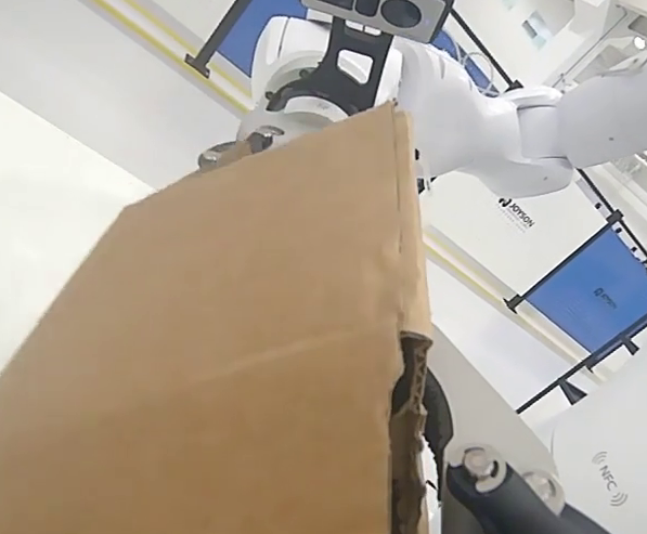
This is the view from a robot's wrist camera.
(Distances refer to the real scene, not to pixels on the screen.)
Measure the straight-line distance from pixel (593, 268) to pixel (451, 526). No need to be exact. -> About 14 feet apart.
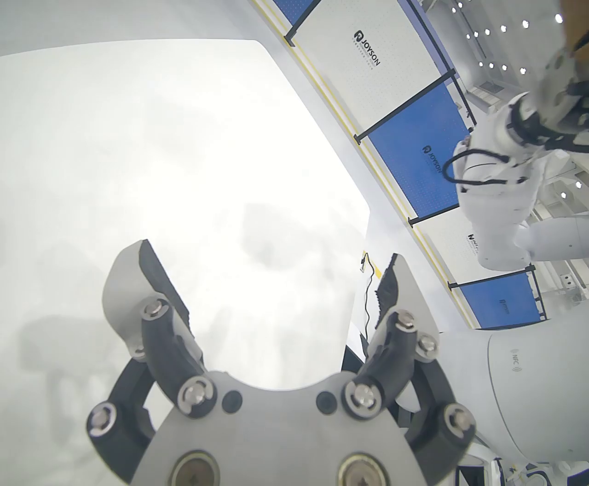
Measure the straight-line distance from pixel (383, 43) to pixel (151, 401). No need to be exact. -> About 11 feet apart.
